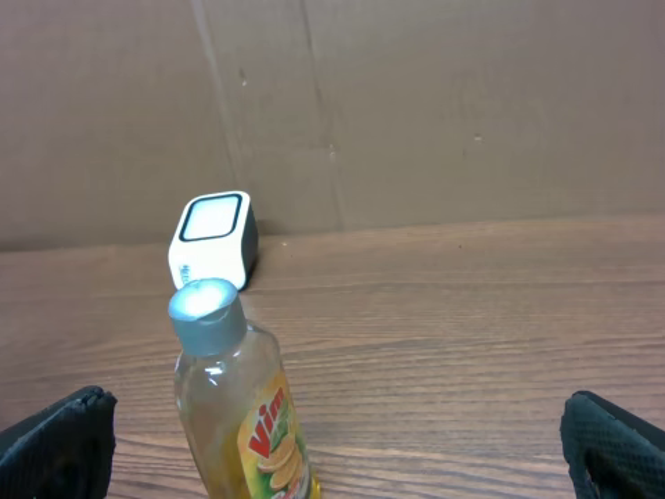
Query: How distant is point (x=100, y=398) from point (x=4, y=270) (mm)? No need to be exact.
Result: approximately 819mm
Query: which one is more distant point (x=394, y=381) or point (x=18, y=143)
Result: point (x=18, y=143)
Query: What's the camera's distance to point (x=442, y=68) (mm)? No need to be exact.
Result: approximately 532mm
Query: Is point (x=410, y=478) more in the foreground than point (x=281, y=397)? (Y/N)
Result: N
Query: Under 400mm from the camera, point (x=4, y=270)? (Y/N)
Result: N
Query: I'd like to know the distance between point (x=18, y=143) and point (x=442, y=68). Report lengths in mm. No need to be exact.
Result: approximately 672mm
Query: Camera distance of point (x=100, y=398) (mm)? No need to be exact.
Result: approximately 92mm
